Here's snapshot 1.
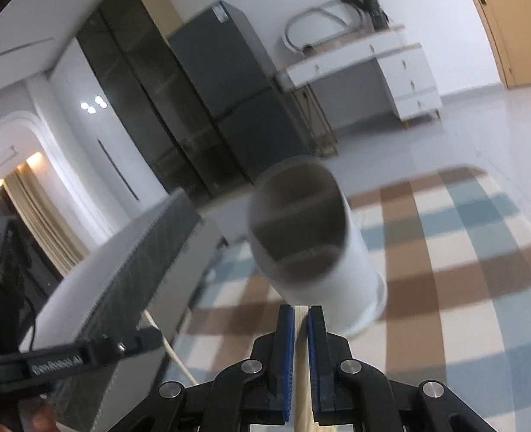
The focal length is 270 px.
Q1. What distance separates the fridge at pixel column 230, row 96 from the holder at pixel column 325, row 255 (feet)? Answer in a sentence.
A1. The 3D distance between the fridge at pixel column 230, row 96 and the holder at pixel column 325, row 255 comes to 5.6 ft.

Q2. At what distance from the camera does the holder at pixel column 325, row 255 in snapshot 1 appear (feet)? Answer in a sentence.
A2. Relative to the camera, the holder at pixel column 325, row 255 in snapshot 1 sits at a depth of 0.8 ft.

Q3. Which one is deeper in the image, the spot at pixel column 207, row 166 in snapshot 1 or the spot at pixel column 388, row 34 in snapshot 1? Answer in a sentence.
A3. Of the pair the spot at pixel column 388, row 34 in snapshot 1 and the spot at pixel column 207, row 166 in snapshot 1, the one farther out is the spot at pixel column 207, row 166 in snapshot 1.

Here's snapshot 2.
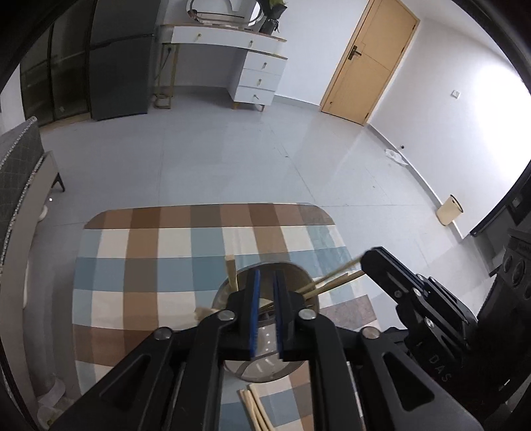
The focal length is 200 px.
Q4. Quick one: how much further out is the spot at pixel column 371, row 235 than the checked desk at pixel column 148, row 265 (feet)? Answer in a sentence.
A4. How much farther the spot at pixel column 371, row 235 is than the checked desk at pixel column 148, row 265 from the camera: 2.5 ft.

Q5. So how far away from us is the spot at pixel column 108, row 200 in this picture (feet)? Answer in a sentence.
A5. In this image, the depth of the spot at pixel column 108, row 200 is roughly 2.4 ft.

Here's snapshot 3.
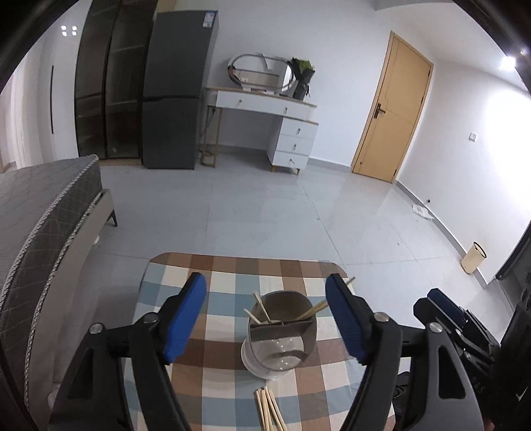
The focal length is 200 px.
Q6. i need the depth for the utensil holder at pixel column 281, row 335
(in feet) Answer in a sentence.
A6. The depth of the utensil holder at pixel column 281, row 335 is 1.0 ft.

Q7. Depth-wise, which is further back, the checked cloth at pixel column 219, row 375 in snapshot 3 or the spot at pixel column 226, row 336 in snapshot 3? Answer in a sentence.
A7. Checking the checked cloth at pixel column 219, row 375 in snapshot 3 against the spot at pixel column 226, row 336 in snapshot 3, the farther from the camera turns out to be the spot at pixel column 226, row 336 in snapshot 3.

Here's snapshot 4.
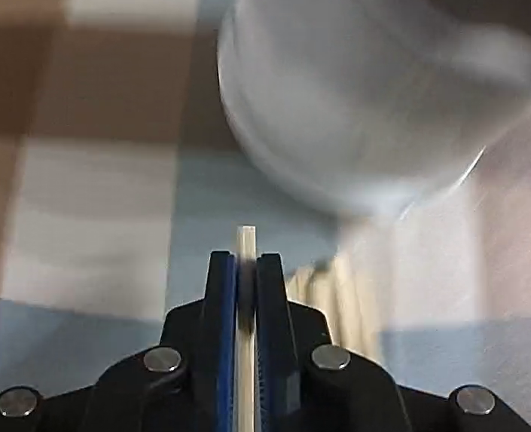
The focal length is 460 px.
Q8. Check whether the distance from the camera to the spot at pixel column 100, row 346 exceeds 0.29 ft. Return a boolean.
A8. True

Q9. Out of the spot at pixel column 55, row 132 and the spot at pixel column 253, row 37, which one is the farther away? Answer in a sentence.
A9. For the spot at pixel column 55, row 132 versus the spot at pixel column 253, row 37, the deeper object is the spot at pixel column 55, row 132.

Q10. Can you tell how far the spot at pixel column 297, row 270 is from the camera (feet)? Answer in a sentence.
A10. In camera coordinates, the spot at pixel column 297, row 270 has a depth of 0.6 ft.

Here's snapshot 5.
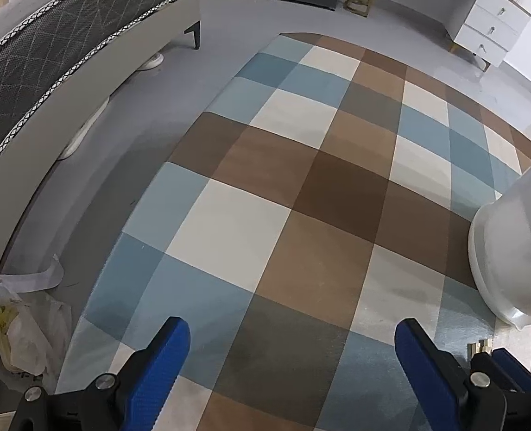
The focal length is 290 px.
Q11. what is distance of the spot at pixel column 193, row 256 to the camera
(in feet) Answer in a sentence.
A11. Looking through the camera, the spot at pixel column 193, row 256 is about 0.6 ft away.

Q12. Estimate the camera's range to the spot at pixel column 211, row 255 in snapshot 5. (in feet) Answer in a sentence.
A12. The camera sees the spot at pixel column 211, row 255 in snapshot 5 at a depth of 0.6 ft.

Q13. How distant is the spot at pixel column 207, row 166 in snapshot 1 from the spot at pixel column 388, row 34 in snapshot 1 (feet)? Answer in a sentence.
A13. distance from the spot at pixel column 388, row 34 in snapshot 1 to the spot at pixel column 207, row 166 in snapshot 1 is roughly 5.5 ft

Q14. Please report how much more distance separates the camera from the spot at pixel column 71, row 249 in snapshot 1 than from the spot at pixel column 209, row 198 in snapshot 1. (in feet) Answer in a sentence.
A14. Subtracting the depth of the spot at pixel column 209, row 198 in snapshot 1 from that of the spot at pixel column 71, row 249 in snapshot 1 gives 3.8 ft.

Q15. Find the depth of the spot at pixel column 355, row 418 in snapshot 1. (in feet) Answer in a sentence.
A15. The distance between the lens and the spot at pixel column 355, row 418 in snapshot 1 is 0.2 ft.

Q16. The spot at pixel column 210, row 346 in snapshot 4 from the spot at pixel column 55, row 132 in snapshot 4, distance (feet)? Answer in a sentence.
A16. Measured point to point, the spot at pixel column 210, row 346 in snapshot 4 and the spot at pixel column 55, row 132 in snapshot 4 are 0.4 ft apart.

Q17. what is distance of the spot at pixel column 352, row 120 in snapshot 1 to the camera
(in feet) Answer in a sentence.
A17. The camera's distance to the spot at pixel column 352, row 120 in snapshot 1 comes out to 6.9 ft.

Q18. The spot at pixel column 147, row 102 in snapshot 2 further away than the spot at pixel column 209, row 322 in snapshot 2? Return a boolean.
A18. True

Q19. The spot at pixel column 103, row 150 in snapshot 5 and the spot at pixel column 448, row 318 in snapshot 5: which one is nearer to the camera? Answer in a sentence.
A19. For the spot at pixel column 103, row 150 in snapshot 5 versus the spot at pixel column 448, row 318 in snapshot 5, closer to the camera is the spot at pixel column 448, row 318 in snapshot 5.

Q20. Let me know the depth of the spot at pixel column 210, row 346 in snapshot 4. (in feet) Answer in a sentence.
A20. From where the picture was taken, the spot at pixel column 210, row 346 in snapshot 4 is about 0.3 ft away.

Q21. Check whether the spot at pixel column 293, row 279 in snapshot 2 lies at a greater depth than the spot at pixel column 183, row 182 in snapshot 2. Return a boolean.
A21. False

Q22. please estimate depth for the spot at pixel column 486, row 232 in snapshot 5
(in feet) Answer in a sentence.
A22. The spot at pixel column 486, row 232 in snapshot 5 lies at roughly 0.5 ft from the camera.

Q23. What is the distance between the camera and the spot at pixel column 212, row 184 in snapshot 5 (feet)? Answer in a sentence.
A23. The picture puts the spot at pixel column 212, row 184 in snapshot 5 at a depth of 0.7 ft.

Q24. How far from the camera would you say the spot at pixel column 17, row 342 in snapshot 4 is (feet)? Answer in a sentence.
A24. The spot at pixel column 17, row 342 in snapshot 4 is at a depth of 0.5 ft.

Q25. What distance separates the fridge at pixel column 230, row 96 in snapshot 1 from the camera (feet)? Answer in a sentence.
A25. The distance between the lens and the fridge at pixel column 230, row 96 in snapshot 1 is 5.5 ft.

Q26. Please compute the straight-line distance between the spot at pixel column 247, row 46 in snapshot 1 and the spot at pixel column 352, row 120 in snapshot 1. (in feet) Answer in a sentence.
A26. In the real scene, the spot at pixel column 247, row 46 in snapshot 1 and the spot at pixel column 352, row 120 in snapshot 1 are separated by 3.6 ft, point to point.

